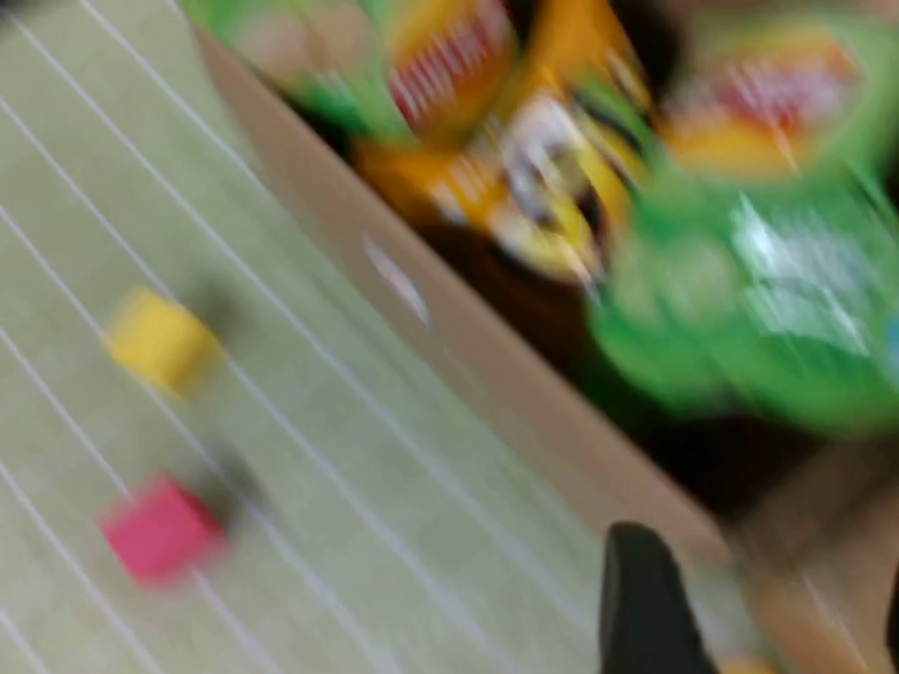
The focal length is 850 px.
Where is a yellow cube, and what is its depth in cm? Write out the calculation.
Pixel: (158, 340)
Endpoints: (135, 374), (183, 307)
Apparent size = √((183 - 135)² + (374 - 307)²) = 82 px
Actual size ≈ 4.0 cm
Distance = focal length · actual size / apparent size = 850 · 4.0 / 82 = 41.5 cm
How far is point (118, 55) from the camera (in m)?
0.526
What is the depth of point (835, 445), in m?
0.289
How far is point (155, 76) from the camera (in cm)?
51.8
